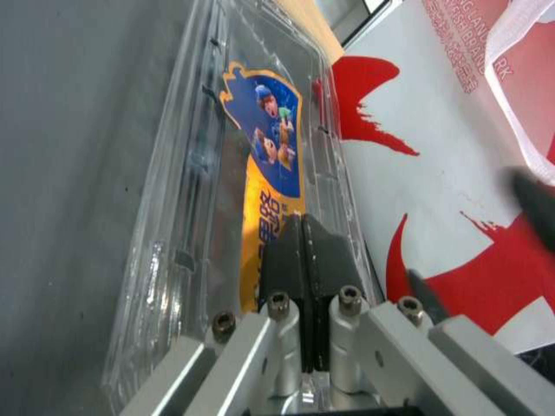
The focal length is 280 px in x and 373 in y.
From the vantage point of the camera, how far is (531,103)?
21.3 centimetres

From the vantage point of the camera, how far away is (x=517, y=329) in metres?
0.241

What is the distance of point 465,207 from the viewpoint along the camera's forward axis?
256mm

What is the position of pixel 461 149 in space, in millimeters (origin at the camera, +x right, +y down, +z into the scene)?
(169, -42, 256)

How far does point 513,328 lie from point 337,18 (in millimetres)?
3280

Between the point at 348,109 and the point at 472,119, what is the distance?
0.124 m

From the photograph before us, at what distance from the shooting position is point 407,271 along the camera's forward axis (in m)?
0.289

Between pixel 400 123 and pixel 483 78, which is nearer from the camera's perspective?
pixel 483 78

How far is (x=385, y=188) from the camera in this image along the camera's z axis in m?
0.300

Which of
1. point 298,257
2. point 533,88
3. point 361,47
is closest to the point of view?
point 298,257

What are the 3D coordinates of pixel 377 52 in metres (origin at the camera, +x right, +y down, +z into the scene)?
(0.113, -0.133, 0.315)

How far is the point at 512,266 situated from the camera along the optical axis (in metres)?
0.239

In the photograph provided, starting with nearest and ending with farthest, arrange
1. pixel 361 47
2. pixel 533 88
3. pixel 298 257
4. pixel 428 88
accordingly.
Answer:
1. pixel 298 257
2. pixel 533 88
3. pixel 428 88
4. pixel 361 47

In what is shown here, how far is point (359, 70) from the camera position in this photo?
325 mm

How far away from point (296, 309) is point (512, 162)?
0.240m

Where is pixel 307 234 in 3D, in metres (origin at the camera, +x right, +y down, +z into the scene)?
(0.014, 0.009, 0.134)

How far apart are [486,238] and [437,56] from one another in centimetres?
13.8

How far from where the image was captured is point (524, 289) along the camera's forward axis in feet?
0.773

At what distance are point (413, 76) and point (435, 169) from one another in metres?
0.076

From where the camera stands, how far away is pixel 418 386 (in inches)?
2.70

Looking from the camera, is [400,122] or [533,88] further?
[400,122]

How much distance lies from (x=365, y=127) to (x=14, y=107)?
292 millimetres
